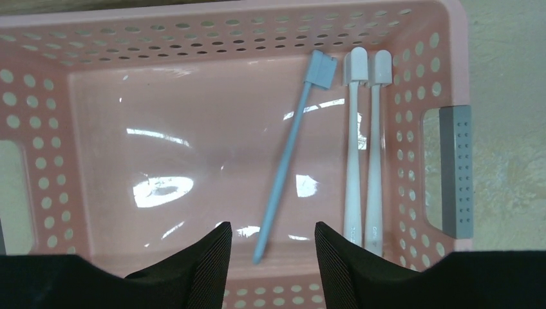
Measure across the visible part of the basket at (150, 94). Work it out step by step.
Real span ≈ 28.8 cm
Edges: (22, 154), (467, 154)
Apparent span = 467 - 22 = 445 px
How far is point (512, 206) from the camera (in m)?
0.25
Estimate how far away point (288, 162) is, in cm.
23.4
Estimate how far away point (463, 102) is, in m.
0.16
